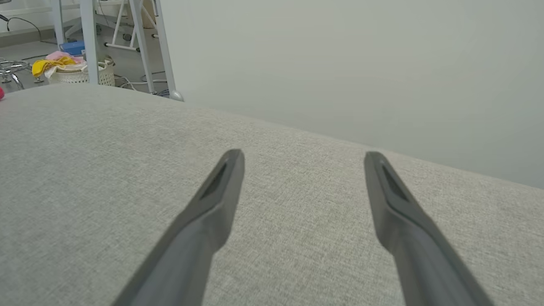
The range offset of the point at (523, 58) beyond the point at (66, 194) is 13.1 cm.
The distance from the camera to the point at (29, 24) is 251.9 cm.
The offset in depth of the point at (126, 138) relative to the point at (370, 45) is -15.6 cm.
